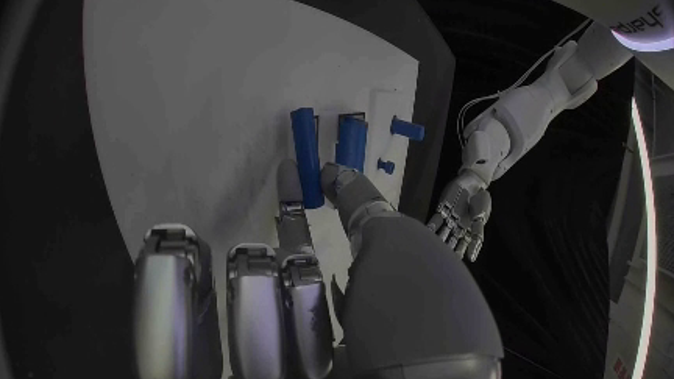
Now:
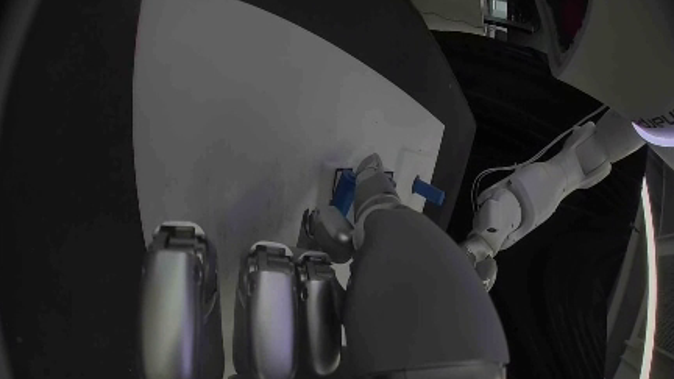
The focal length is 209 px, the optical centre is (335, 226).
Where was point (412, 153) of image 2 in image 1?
[386, 93]
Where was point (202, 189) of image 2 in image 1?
[169, 171]
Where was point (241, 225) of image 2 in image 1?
[214, 197]
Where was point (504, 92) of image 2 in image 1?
[481, 24]
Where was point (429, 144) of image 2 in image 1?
[405, 82]
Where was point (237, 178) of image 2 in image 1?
[203, 152]
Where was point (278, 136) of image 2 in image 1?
[237, 100]
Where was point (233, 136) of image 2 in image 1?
[191, 112]
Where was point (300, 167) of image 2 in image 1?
[265, 127]
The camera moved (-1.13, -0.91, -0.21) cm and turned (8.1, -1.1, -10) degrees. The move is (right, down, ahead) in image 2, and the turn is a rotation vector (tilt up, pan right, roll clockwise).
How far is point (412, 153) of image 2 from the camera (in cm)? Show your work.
Same point in image 1: (386, 93)
Lens distortion: too large to triangulate
Depth ≈ 25.0 cm
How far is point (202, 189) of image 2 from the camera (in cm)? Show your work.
Same point in image 1: (169, 171)
Lens distortion: too large to triangulate
Depth ≈ 9.0 cm
